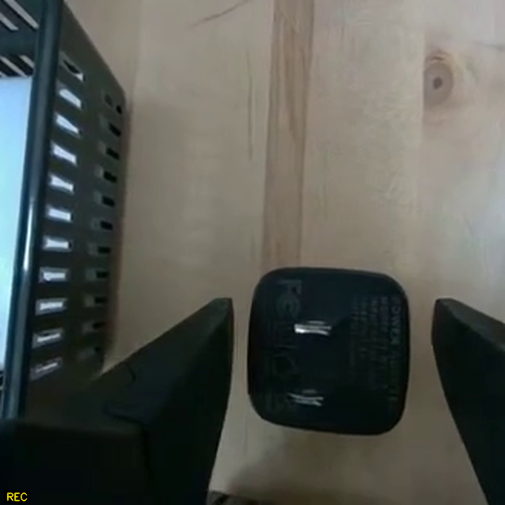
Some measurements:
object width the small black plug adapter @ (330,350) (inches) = 1.3
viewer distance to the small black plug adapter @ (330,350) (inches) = 3.8
